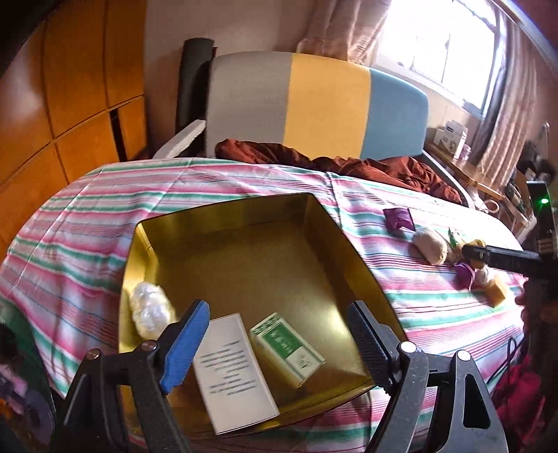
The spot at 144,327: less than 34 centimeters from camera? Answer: yes
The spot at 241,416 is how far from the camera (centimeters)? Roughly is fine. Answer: I'd say 12 centimeters.
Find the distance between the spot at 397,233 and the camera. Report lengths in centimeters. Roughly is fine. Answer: The camera is 37 centimeters from the spot at 397,233.
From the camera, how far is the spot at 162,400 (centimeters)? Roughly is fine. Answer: Around 5 centimeters.
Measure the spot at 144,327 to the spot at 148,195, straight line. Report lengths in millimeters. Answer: Roughly 310 millimeters.
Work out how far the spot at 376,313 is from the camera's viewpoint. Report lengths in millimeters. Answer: Roughly 223 millimeters from the viewpoint.
